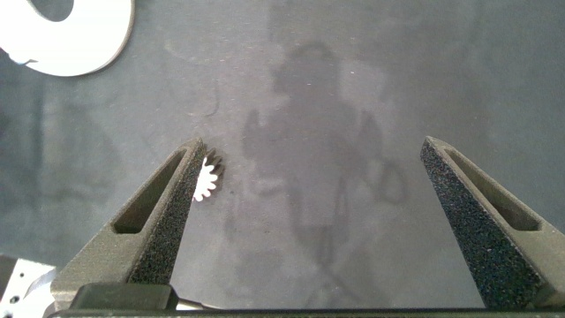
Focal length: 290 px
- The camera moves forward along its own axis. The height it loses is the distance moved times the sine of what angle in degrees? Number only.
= 72
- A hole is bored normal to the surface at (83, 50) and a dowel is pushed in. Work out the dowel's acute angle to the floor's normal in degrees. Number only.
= 2
